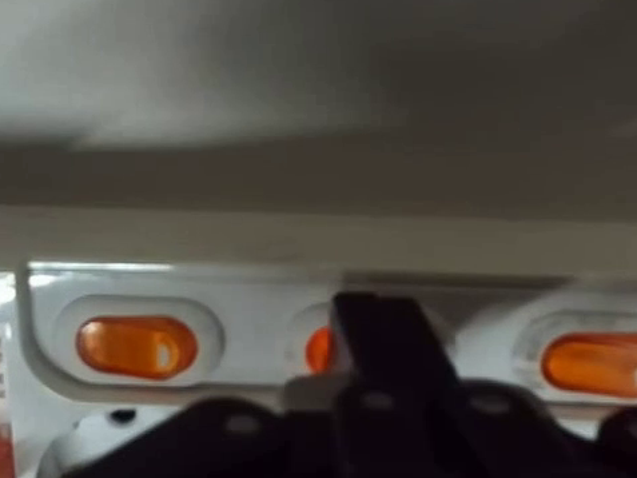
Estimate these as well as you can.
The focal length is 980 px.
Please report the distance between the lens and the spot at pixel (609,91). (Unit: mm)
203 millimetres
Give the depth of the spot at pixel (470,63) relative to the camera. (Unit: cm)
19.9 centimetres
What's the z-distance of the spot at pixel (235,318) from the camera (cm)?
17.6 centimetres
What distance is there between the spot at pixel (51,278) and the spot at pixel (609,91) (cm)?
11.6 centimetres
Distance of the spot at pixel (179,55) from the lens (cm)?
19.5 centimetres
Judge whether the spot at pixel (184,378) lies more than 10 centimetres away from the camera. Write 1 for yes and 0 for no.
1
